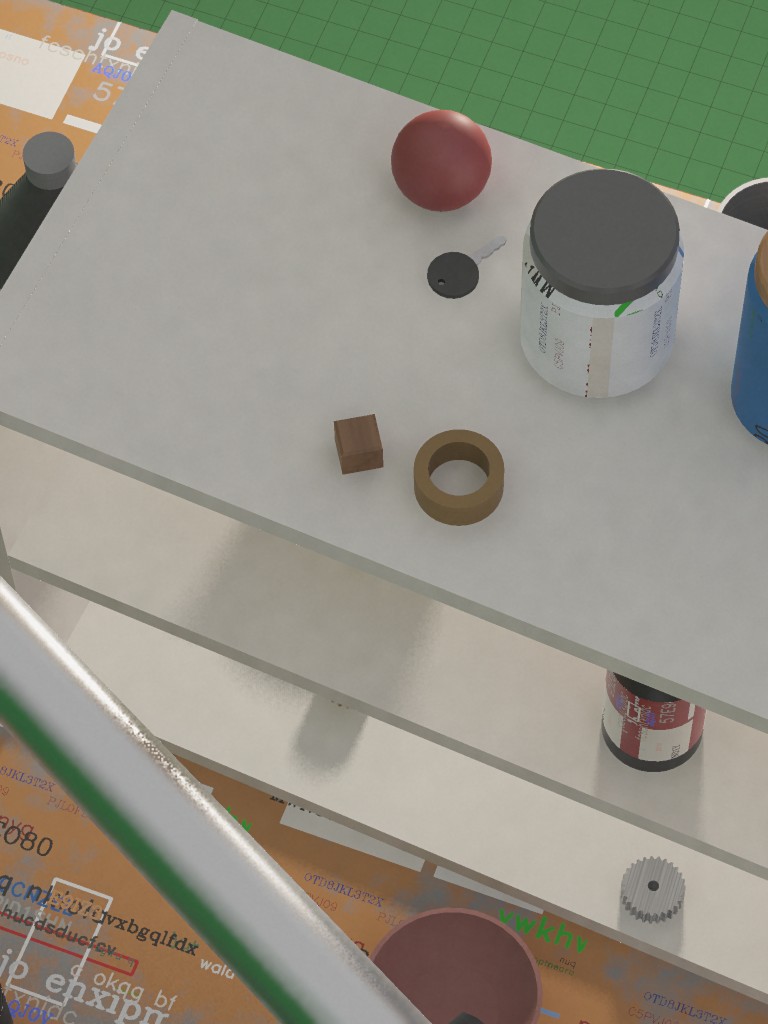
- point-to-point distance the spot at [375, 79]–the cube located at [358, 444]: 156 centimeters
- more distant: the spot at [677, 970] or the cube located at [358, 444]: the spot at [677, 970]
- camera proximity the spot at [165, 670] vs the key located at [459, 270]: the key located at [459, 270]
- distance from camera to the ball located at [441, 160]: 175 centimeters
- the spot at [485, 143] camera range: 176 centimeters
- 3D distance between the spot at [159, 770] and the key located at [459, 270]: 35 centimeters
